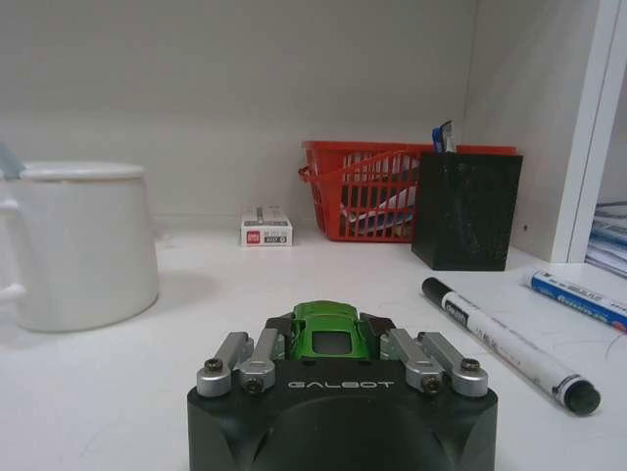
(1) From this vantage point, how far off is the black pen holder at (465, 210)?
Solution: Maybe 34.1 cm.
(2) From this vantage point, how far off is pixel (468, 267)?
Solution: Maybe 35.5 cm.
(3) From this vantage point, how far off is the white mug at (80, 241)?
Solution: Maybe 21.2 cm.
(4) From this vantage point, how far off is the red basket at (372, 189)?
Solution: Maybe 42.0 cm.
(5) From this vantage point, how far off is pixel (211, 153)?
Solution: Maybe 54.6 cm.
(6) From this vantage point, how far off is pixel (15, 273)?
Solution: Maybe 21.1 cm.
